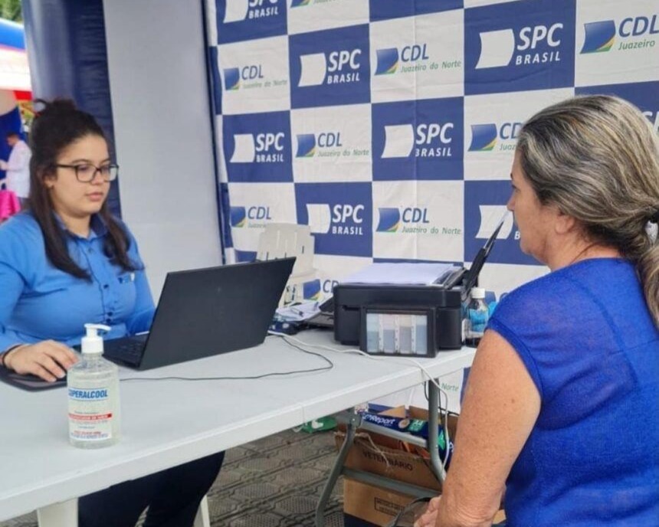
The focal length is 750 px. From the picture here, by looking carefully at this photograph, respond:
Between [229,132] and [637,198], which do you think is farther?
[229,132]

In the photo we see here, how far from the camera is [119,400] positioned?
129 cm

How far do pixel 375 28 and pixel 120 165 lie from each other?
4.52 feet

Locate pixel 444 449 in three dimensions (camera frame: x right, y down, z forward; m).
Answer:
(0.33, 0.53, 2.14)

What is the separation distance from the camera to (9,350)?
5.25 feet

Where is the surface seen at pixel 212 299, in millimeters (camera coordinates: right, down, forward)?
(-247, 75, 1579)

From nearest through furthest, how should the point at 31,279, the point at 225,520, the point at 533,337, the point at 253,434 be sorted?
the point at 533,337
the point at 253,434
the point at 31,279
the point at 225,520

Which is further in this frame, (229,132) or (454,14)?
(229,132)

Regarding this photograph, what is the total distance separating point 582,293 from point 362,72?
96.6 inches

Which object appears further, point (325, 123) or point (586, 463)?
point (325, 123)

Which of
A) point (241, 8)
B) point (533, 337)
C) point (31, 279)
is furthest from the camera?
point (241, 8)

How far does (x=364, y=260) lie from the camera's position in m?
3.39

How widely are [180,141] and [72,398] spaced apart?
2848mm

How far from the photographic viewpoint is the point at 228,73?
3.84 m

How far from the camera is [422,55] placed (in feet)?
10.1

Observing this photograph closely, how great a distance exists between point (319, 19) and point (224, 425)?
2553 millimetres

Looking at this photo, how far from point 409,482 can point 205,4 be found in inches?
108

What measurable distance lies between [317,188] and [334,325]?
1803 millimetres

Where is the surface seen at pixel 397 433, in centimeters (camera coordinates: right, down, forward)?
(19, 47, 207)

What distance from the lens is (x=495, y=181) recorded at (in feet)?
9.66

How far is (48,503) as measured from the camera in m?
1.03

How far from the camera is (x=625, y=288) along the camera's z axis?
40.4 inches

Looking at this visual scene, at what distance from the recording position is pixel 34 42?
3262mm
